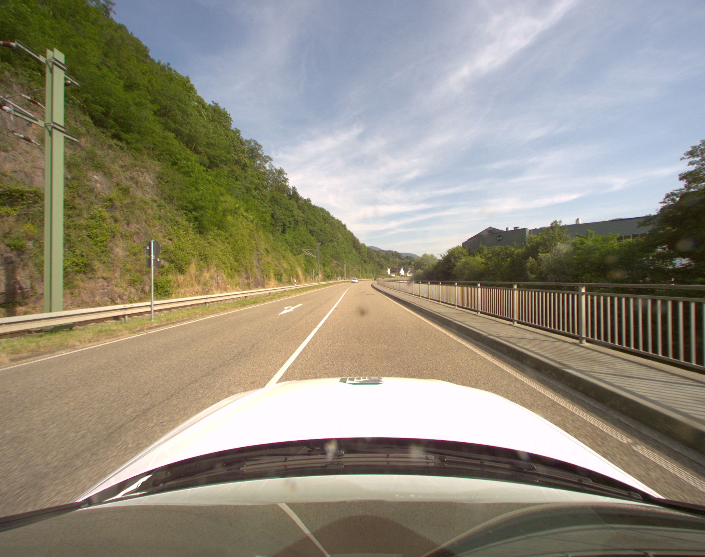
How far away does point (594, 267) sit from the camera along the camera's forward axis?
1175 inches

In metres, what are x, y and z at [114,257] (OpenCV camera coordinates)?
(-14.64, -1.16, 15.93)

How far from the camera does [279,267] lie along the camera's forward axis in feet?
165

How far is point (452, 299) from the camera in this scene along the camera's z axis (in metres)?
12.5

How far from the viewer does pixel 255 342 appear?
20.5ft

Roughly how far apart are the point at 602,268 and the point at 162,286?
44.4 meters

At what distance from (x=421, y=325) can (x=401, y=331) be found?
1191 millimetres

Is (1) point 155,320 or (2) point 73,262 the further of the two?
(2) point 73,262

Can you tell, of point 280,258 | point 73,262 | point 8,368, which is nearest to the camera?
point 8,368

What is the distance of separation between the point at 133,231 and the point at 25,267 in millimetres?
7496

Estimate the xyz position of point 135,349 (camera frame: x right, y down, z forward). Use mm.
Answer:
(-4816, 1559, 5708)

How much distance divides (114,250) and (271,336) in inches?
626

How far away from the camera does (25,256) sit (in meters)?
11.7

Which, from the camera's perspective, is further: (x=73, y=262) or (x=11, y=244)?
(x=73, y=262)

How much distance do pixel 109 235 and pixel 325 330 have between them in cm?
1679

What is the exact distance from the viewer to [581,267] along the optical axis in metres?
32.3

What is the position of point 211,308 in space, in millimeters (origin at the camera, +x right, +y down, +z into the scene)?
(-6515, 1391, 11751)

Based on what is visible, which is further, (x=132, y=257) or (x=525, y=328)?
(x=132, y=257)

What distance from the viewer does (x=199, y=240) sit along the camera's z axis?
25039mm

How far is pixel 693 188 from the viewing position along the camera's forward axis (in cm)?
2717

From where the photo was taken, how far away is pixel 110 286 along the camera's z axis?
50.6ft

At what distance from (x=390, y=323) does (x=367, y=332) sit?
5.08 feet

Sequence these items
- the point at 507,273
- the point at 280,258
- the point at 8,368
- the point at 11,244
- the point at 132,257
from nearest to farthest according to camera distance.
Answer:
the point at 8,368 → the point at 11,244 → the point at 132,257 → the point at 507,273 → the point at 280,258
